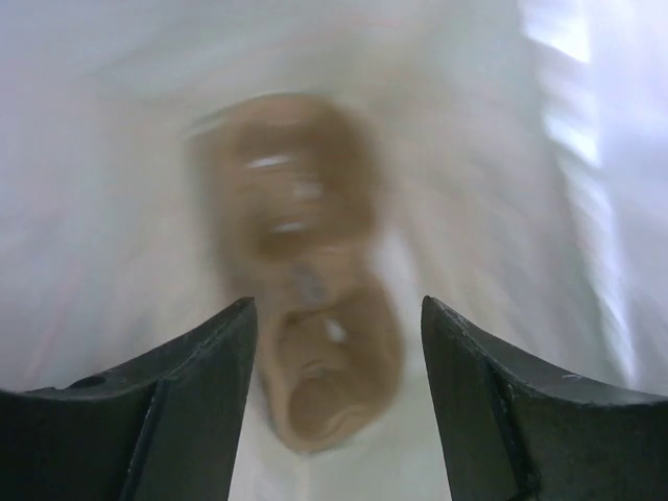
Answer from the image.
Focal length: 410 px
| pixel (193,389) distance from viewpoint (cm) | 8.6 |
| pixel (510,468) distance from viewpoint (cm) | 7.1 |
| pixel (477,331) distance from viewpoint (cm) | 10.7 |
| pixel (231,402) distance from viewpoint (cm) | 11.3 |
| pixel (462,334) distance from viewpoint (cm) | 10.4 |
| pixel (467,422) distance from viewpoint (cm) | 9.5 |
